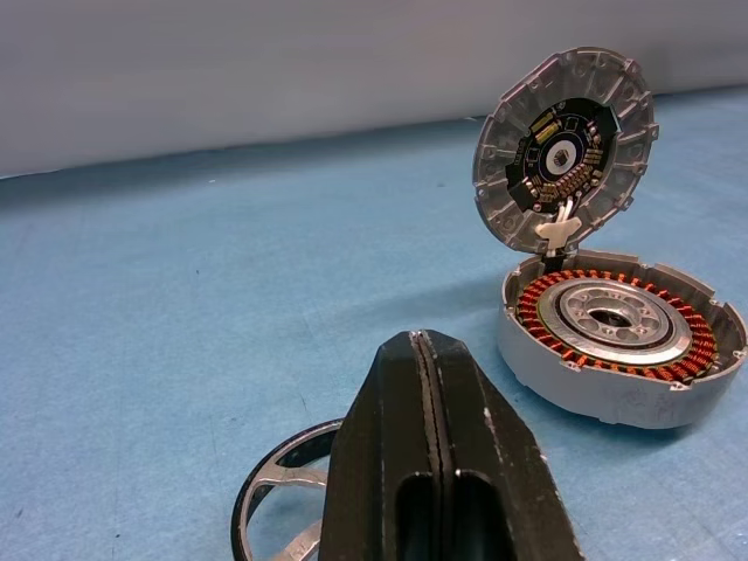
Which border of the frame, right or left, lies nearest the lid?
A. left
B. right
B.
With pixel rows counted downward from the top edge, which has the smaller row number, the round silver motor housing or the lid?
A. the lid
B. the round silver motor housing
A.
